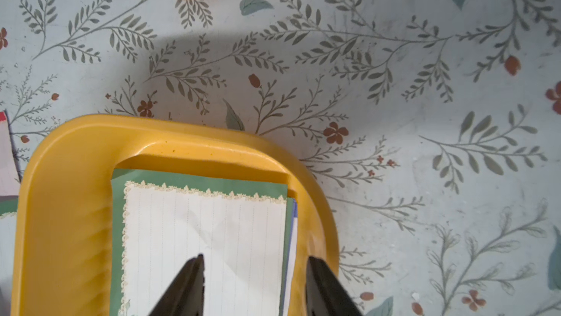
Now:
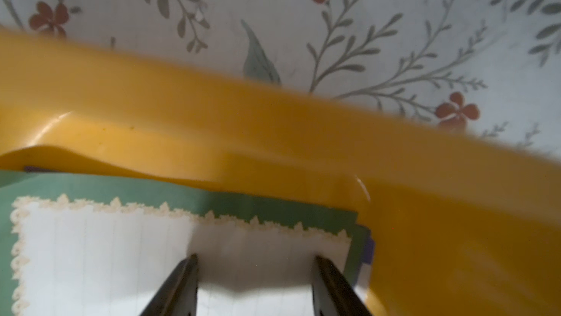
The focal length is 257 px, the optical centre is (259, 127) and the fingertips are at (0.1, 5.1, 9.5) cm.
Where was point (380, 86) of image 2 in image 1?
[292, 122]
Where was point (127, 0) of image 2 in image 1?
[175, 95]
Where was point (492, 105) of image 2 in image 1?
[354, 126]
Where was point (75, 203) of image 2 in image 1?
[147, 185]
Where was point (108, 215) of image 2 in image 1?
[161, 192]
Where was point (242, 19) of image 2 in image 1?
[223, 98]
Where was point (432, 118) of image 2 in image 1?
[322, 136]
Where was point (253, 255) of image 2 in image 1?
[233, 214]
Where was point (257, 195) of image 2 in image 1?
[232, 179]
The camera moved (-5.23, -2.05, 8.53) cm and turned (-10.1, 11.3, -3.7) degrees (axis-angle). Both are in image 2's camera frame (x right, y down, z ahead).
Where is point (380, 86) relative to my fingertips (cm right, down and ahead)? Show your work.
Same point in image 1: (292, 122)
Lens distortion: small
Corrected for the turn = (292, 122) rotated by (10.1, -11.3, 3.7) degrees = (243, 77)
Disparity in x = 243 - 380 = -137 px
Pixels from centre = 243 - 259 = -16 px
Depth = (focal length × move right - pixels from centre × move ahead) / disparity = (257 × (-5.23) - (-16) × 8.53) / (-137) = (-1344.11 - (-136.48)) / (-137) = -1207.63 / (-137) = 8.8 cm
Right of the camera = (x - centre x) × depth / focal length = (380 - 259) × 8.8 / 257 = 4.1 cm
Down from the camera = (y - centre y) × depth / focal length = (86 - 127) × 8.8 / 257 = -1.4 cm
From the fingertips = (right, down, depth) - fingertips = (4.1, -1.4, 8.8) - (0.1, 5.1, 9.5) = (4.0, -6.5, -0.7) cm
If I closed now, would that point be between the fingertips? no
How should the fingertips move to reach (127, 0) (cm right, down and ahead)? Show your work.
Same point in image 1: (175, 95)
Lens distortion: small, but non-square pixels can throw off triangulation
Depth by eye ≈ 8.1 cm
Right of the camera ≈ -4.1 cm
Down from the camera ≈ -3.7 cm
From the fingertips = (right, down, depth) - fingertips = (-4.1, -3.7, 8.1) - (0.1, 5.1, 9.5) = (-4.2, -8.8, -1.4) cm
If I closed now, would that point be between the fingertips? no
